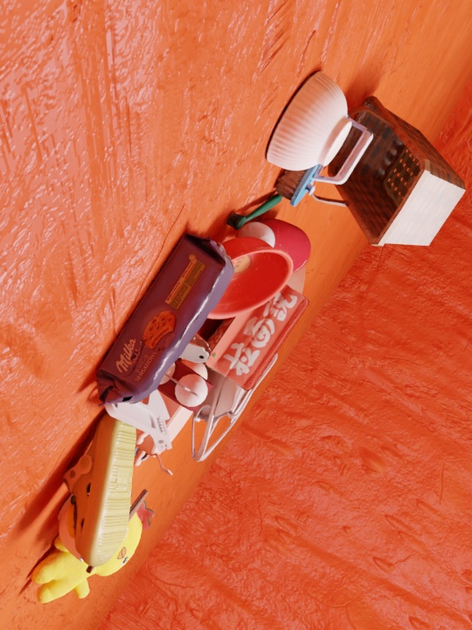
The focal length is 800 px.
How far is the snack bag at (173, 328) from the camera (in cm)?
85.1
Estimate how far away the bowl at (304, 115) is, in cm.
92.5
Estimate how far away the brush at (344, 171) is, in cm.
105.8
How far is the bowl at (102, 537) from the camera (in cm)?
108.7
